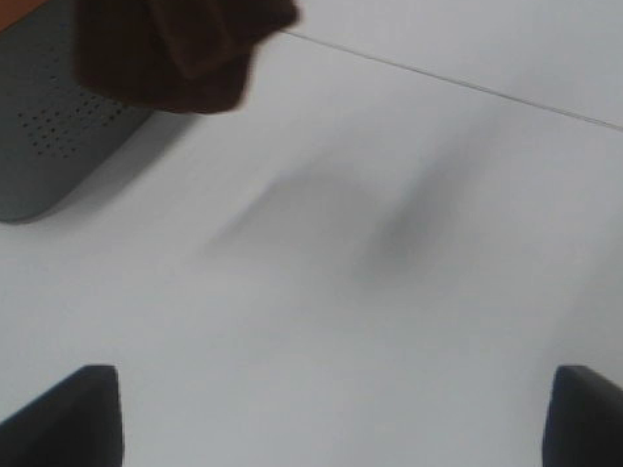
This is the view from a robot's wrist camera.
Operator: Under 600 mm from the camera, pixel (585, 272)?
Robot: yes
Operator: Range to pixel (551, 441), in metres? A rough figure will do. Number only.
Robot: 0.12
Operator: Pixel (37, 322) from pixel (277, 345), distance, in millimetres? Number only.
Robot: 162
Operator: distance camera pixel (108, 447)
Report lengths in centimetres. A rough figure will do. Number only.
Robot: 11
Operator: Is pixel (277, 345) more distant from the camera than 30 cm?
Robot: yes
